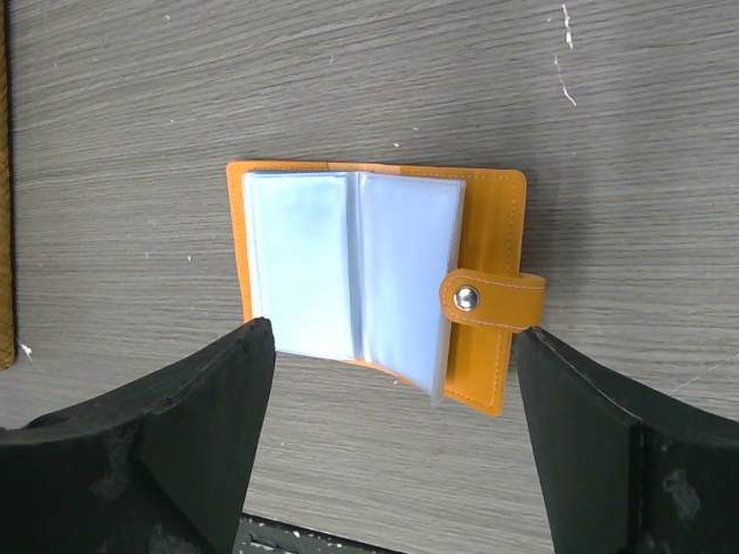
Prompt: How far into the scene is point (450, 60), counting from the camera?
Response: 8.4 in or so.

Prompt: the depth at point (637, 35)?
Response: I'd estimate 7.1 in.

Prompt: Give me the range from the camera to point (587, 513).
Response: Maybe 3.6 in.

Prompt: camera to point (253, 440) distance pls
Response: It's roughly 5.2 in from the lens.

Prompt: Point (318, 91) or point (509, 149): which one is nearer the camera?
Response: Pretty sure it's point (509, 149).

Prompt: i need the depth for point (397, 314)
Response: About 9.1 in from the camera.

